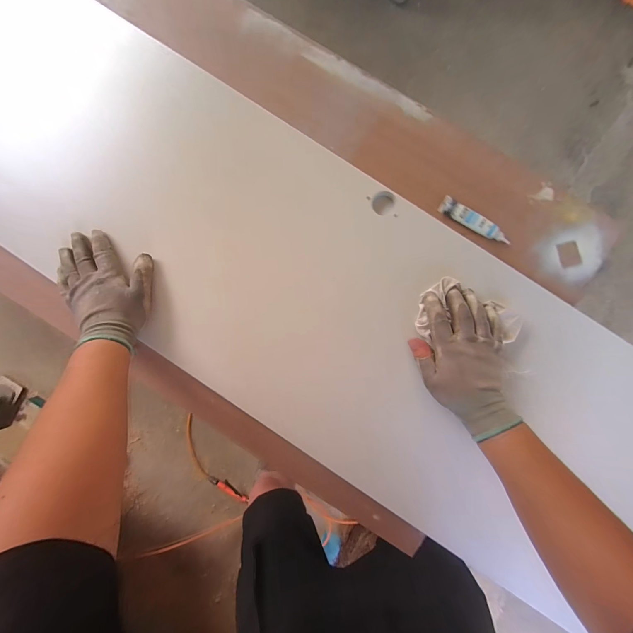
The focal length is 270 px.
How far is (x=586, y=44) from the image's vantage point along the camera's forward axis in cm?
107.9

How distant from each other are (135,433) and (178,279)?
3.736 ft

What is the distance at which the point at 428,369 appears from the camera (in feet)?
1.210

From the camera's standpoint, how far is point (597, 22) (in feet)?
3.434

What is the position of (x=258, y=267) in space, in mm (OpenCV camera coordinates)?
(-100, -84, 465)

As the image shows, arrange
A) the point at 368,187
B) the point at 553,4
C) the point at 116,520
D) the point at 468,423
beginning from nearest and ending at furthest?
the point at 116,520 < the point at 468,423 < the point at 368,187 < the point at 553,4

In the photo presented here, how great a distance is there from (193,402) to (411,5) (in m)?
1.602

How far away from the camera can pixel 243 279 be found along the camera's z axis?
0.462 meters

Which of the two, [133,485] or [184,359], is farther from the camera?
[133,485]

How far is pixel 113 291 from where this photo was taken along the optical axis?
36.9cm

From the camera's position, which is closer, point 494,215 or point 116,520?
point 116,520

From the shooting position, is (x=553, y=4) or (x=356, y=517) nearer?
(x=356, y=517)

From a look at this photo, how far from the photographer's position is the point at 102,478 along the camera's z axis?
0.787 ft

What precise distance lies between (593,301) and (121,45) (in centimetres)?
154.8

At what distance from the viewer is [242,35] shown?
0.411m

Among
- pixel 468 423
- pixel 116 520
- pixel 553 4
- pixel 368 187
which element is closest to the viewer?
pixel 116 520

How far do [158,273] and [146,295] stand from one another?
0.039 meters

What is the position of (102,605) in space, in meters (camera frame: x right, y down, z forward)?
(-0.165, 0.223, 0.208)

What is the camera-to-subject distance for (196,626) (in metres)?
1.068

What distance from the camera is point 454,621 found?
45.4 cm

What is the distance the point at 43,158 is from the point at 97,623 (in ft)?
2.007

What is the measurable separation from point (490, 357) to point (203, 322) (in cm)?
42.2

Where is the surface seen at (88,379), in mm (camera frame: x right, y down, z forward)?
(-247, 68, 292)
